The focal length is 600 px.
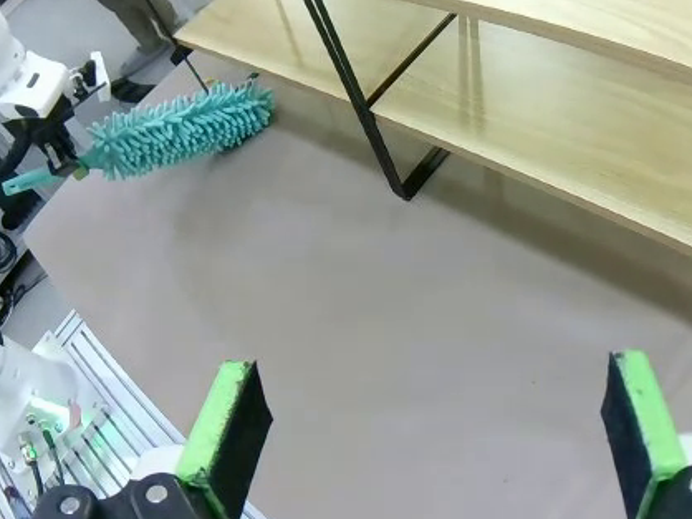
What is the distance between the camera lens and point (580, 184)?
48.7 cm

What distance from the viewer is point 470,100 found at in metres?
0.58

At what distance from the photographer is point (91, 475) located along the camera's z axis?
85.8 cm

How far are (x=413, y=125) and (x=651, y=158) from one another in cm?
23.6

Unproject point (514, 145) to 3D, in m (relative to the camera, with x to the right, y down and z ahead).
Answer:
(0.155, -0.106, 0.532)

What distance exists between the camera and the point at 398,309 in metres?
0.67

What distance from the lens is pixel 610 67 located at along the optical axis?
0.54 meters

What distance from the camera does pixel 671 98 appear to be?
1.631ft

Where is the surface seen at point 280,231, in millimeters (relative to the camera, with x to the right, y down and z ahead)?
(-87, -37, 788)

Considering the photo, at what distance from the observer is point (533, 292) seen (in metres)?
0.62

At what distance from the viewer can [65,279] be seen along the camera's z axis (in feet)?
2.93

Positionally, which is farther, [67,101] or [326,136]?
[326,136]

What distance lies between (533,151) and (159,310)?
1.743 ft

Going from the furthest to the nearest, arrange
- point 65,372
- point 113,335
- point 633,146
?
point 65,372
point 113,335
point 633,146

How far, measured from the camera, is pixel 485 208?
0.70 m

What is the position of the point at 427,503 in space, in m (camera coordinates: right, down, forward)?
(0.075, 0.238, 0.548)

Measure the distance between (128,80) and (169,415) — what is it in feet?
7.86

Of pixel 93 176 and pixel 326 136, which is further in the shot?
pixel 93 176

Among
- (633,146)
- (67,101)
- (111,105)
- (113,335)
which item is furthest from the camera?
(111,105)

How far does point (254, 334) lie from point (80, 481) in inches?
17.25

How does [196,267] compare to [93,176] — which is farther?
[93,176]

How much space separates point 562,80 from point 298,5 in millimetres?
397

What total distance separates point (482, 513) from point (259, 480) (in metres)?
0.24
